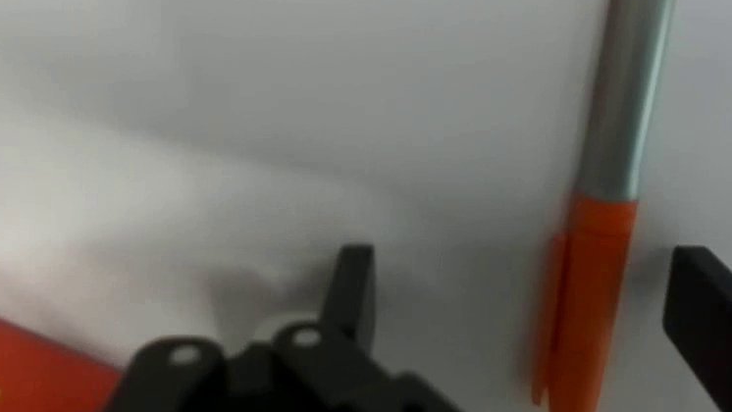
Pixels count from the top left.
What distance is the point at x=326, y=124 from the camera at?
approximately 148 millimeters

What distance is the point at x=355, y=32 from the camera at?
approximately 140 millimeters

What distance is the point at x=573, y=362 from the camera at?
approximately 167 millimeters

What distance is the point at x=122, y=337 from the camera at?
approximately 168 millimeters

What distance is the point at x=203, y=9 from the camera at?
approximately 136 millimeters

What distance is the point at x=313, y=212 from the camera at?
approximately 156 millimeters

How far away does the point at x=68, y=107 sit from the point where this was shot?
approximately 143 millimeters

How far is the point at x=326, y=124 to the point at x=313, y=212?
approximately 20 millimeters

